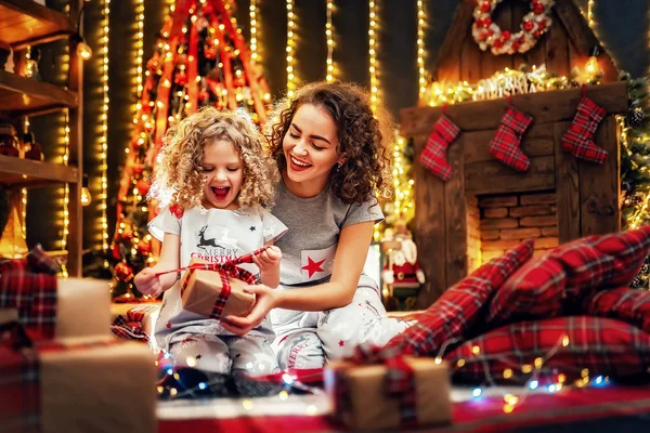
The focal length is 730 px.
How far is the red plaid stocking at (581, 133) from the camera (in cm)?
434.0
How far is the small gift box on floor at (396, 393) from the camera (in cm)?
109.0
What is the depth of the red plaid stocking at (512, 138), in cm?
451.2
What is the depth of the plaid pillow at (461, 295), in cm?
155.9
